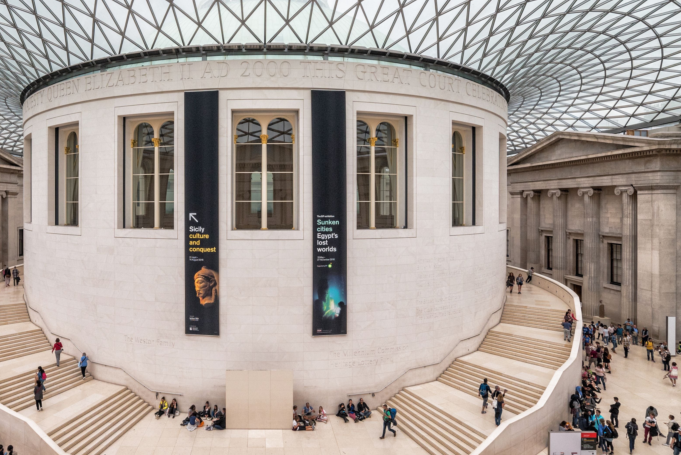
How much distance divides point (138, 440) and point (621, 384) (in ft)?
78.6

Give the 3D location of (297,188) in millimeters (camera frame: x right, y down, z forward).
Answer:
(-2152, -1823, 19651)

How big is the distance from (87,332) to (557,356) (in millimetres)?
23422

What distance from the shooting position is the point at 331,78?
19771 mm

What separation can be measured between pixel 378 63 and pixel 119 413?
1968 centimetres

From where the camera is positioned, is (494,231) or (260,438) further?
(494,231)

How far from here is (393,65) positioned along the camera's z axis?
21.2m

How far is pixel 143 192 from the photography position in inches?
801

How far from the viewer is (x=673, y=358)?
30782 mm

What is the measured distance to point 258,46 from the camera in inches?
764

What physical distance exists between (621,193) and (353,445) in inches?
1156

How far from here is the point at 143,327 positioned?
62.9ft

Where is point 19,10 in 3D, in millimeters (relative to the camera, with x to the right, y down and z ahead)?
(-17003, -11453, 19594)

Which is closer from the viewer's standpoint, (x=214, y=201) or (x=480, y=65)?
(x=214, y=201)

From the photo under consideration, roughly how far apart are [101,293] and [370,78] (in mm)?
16714

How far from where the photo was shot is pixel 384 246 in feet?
69.0

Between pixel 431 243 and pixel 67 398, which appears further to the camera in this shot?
pixel 431 243

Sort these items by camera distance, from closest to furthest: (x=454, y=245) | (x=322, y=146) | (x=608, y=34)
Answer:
(x=322, y=146)
(x=454, y=245)
(x=608, y=34)

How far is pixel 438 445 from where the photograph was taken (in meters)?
17.5

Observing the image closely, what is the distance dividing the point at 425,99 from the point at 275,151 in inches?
315

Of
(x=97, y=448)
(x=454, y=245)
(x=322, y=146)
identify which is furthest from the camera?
(x=454, y=245)

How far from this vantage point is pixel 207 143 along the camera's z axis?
18554 mm

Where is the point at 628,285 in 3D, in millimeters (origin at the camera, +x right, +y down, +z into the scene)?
(20505, 4056, 35895)
